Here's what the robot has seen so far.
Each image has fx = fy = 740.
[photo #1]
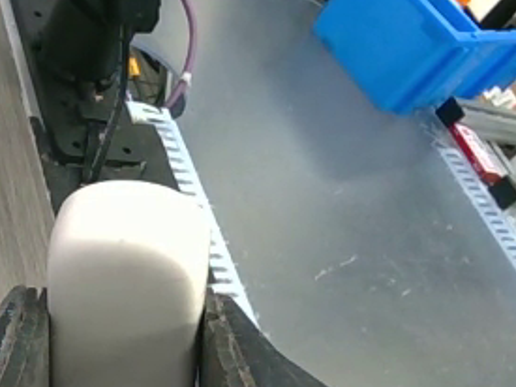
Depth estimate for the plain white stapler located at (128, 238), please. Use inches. Approx. 4.8 in
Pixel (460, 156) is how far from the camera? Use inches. Approx. 32.6 in
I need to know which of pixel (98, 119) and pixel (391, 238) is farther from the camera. Pixel (391, 238)
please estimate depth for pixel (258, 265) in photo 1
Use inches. Approx. 21.0 in
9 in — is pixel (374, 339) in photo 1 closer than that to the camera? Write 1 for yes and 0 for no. 0
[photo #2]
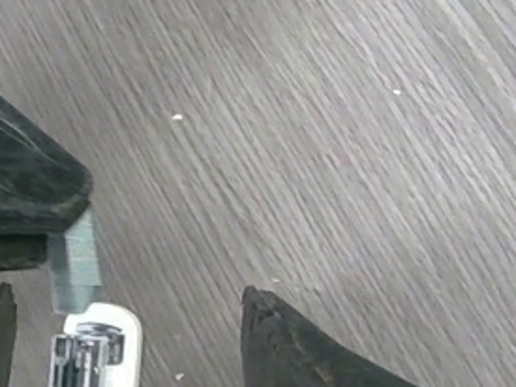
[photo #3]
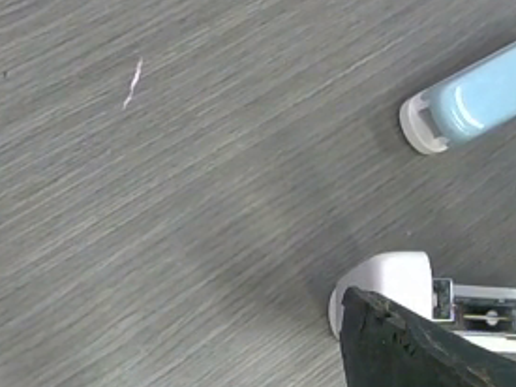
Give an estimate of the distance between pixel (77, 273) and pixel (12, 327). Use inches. Approx. 1.4 in
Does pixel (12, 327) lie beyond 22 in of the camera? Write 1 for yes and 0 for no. 0
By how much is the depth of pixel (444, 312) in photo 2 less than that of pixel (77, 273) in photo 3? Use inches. 1.9 in
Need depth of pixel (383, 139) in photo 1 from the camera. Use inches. Approx. 30.1 in
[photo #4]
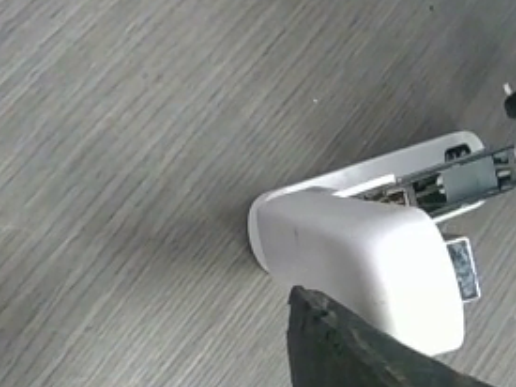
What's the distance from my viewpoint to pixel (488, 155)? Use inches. Approx. 10.9 in
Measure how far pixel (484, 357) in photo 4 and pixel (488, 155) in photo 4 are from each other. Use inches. Approx. 3.3 in
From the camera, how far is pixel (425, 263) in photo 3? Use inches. Approx. 9.4 in
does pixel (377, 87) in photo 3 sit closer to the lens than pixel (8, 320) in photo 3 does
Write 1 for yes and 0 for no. 0
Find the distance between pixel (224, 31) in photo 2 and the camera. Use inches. Approx. 10.7 in
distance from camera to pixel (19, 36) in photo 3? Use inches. Approx. 12.0 in
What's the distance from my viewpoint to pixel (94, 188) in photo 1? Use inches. Approx. 5.1 in
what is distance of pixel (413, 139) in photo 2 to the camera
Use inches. Approx. 10.0 in
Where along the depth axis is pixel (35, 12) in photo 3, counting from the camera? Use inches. Approx. 12.2 in
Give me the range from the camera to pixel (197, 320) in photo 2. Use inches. Approx. 10.4 in
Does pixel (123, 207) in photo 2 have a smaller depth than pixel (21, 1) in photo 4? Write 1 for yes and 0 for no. 0
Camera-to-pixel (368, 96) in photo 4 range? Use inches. Approx. 11.0 in
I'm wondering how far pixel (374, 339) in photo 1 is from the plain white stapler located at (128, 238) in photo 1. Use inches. Approx. 17.8 in
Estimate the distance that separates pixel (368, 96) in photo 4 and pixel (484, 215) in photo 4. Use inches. Approx. 2.8 in
